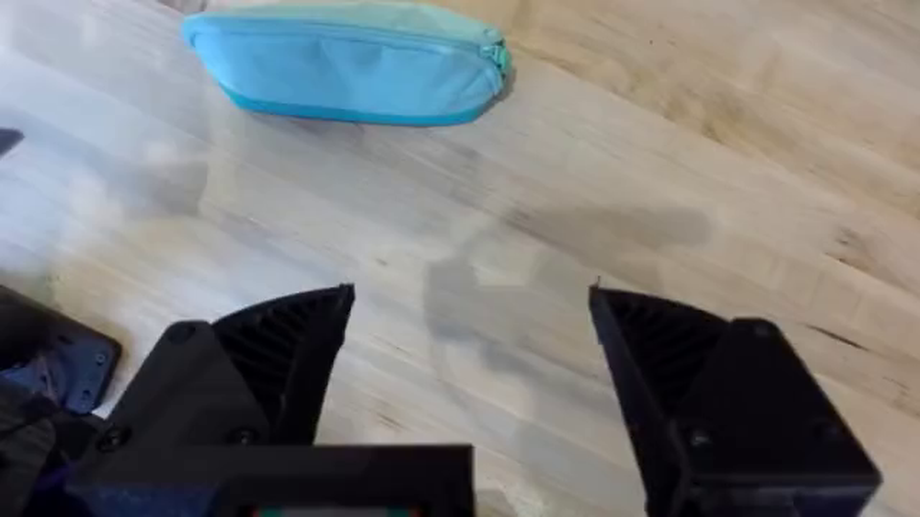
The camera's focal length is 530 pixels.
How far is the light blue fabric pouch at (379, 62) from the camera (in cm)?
38.1
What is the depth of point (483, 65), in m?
0.369
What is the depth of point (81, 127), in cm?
46.3
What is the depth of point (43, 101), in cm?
46.3
